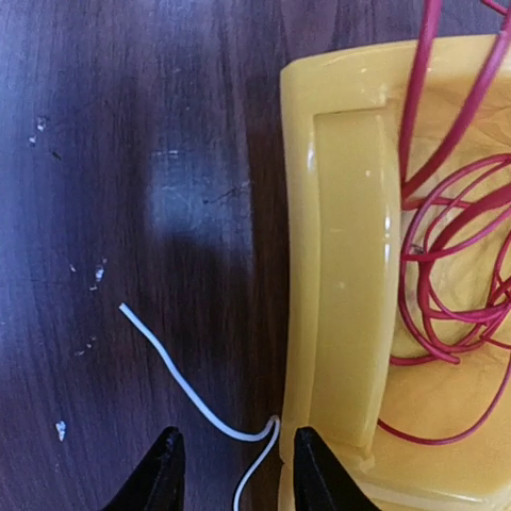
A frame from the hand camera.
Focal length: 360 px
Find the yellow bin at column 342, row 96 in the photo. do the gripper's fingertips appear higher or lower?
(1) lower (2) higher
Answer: 1
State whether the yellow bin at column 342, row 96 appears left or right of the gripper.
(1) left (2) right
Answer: 2
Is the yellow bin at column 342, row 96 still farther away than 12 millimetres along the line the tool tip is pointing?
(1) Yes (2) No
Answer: 1
